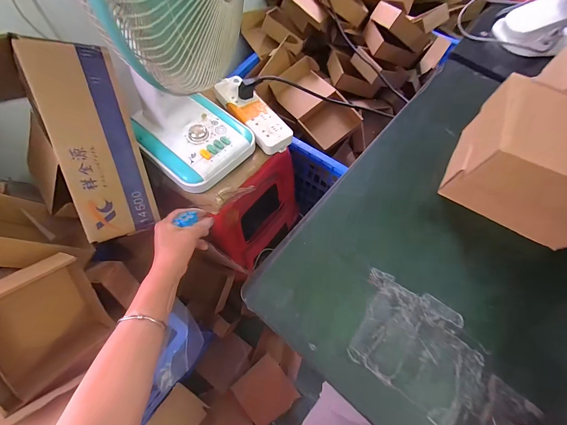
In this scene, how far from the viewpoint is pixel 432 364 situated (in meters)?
0.277

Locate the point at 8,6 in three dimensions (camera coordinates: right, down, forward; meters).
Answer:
(-0.523, -0.391, 0.493)

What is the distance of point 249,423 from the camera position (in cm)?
83.9

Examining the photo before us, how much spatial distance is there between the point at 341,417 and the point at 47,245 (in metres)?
0.565

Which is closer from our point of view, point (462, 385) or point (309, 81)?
point (462, 385)

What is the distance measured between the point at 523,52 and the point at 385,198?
46.8 cm

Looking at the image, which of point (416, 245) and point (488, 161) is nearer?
point (488, 161)

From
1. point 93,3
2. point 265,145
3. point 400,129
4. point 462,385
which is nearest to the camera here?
point 93,3

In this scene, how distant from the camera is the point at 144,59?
0.893 feet

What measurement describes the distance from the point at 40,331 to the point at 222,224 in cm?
36.4

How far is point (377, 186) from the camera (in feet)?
1.195

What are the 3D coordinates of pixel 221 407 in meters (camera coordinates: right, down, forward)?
(-0.200, 0.631, 0.840)

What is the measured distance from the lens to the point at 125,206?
48.1 centimetres

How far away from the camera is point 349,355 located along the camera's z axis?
0.277 m

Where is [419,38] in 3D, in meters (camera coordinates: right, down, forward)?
(0.443, -0.566, 0.844)

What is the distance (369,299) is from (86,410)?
310 millimetres

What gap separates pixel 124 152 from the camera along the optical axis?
0.483 meters

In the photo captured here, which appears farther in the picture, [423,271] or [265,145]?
[265,145]

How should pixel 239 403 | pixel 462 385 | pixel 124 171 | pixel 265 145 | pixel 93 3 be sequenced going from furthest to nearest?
pixel 239 403, pixel 265 145, pixel 124 171, pixel 462 385, pixel 93 3

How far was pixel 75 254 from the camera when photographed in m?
0.467

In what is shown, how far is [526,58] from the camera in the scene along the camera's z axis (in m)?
0.510

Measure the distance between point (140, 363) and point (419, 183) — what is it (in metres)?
0.431

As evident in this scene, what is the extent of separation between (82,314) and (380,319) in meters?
0.519
